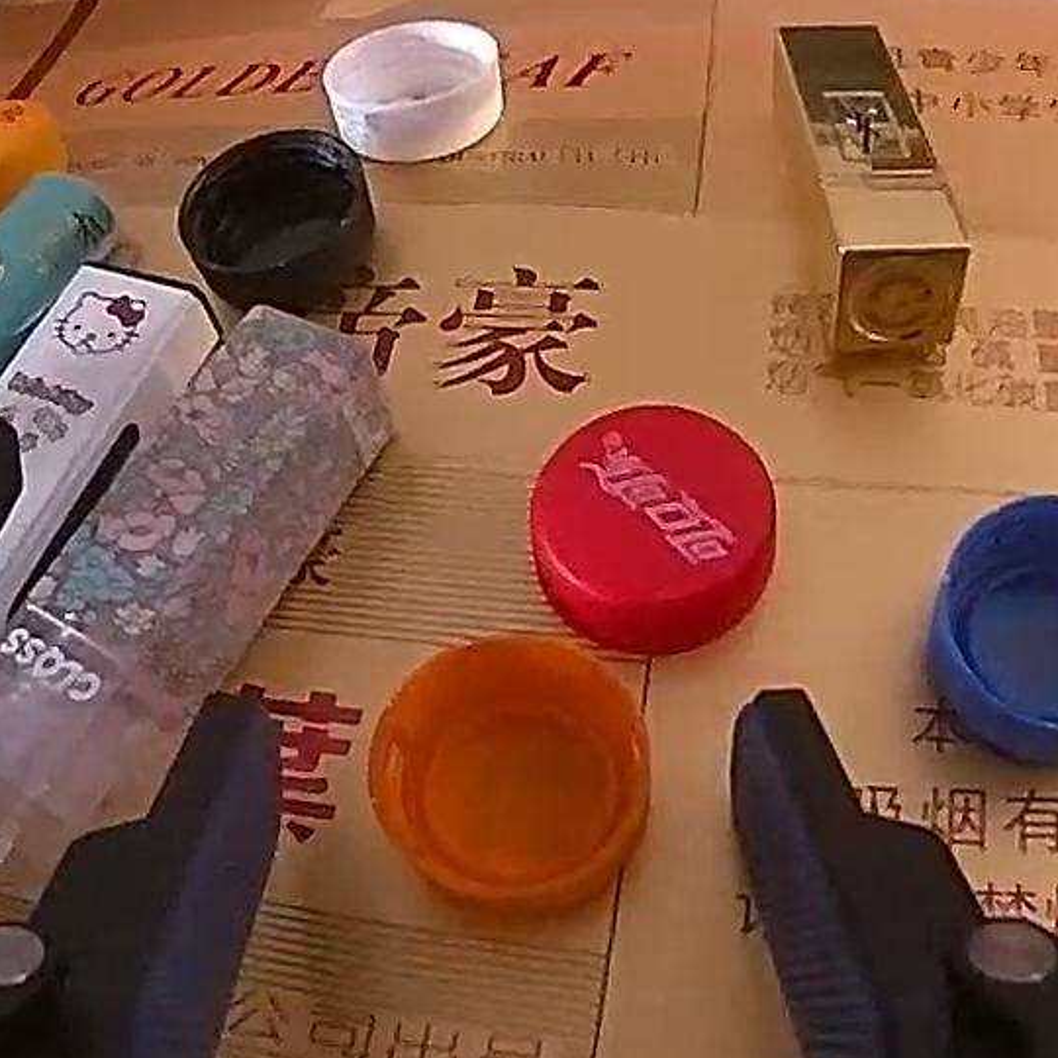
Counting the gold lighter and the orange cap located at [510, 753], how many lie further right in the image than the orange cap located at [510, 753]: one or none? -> One.
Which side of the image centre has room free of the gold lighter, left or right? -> Left.
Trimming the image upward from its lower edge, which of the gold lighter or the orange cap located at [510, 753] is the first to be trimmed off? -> The orange cap.
